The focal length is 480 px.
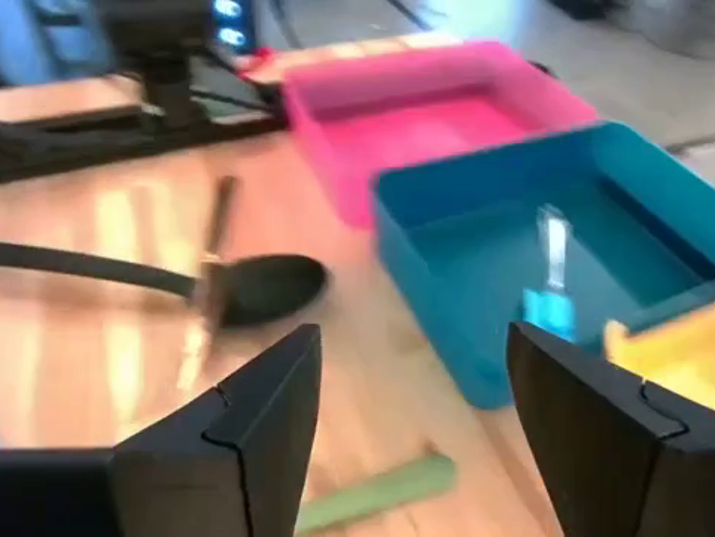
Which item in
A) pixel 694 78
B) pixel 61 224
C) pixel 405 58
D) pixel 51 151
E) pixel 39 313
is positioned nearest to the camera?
pixel 39 313

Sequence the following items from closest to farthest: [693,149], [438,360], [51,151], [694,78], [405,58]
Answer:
[438,360], [51,151], [405,58], [693,149], [694,78]

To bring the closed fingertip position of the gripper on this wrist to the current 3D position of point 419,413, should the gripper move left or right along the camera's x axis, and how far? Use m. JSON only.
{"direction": "right", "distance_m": 0.024}

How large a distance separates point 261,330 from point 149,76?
26.7 cm

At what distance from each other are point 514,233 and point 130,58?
0.364m

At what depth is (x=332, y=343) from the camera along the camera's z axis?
33.9cm

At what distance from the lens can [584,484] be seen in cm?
7.4

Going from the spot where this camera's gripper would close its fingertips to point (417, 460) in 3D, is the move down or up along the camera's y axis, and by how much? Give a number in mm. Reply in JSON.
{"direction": "down", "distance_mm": 94}

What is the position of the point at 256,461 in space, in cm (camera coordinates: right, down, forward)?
(-1.4, 2.6, 6.7)

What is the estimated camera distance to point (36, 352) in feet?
1.084

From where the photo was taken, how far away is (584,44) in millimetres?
2671

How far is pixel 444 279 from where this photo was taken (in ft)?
1.245

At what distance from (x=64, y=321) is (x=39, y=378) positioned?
4.5 cm

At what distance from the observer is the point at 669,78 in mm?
2405

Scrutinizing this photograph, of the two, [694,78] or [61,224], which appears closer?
[61,224]

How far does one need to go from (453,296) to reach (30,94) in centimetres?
53.3

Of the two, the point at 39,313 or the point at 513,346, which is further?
the point at 39,313

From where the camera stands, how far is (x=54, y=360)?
1.073 ft

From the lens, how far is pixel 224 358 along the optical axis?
1.082 ft

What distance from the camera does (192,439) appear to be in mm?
62

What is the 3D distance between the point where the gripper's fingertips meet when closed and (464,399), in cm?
21.9

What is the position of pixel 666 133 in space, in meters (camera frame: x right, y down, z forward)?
(1.360, -0.592, 2.057)

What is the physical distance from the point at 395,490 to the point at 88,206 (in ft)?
1.154

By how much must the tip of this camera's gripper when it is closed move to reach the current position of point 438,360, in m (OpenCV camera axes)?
(0.041, 0.045, 0.221)

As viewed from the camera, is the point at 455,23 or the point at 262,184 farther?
the point at 455,23

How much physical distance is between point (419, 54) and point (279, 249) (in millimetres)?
280

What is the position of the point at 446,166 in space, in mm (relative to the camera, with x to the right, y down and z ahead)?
(69, -79, 373)
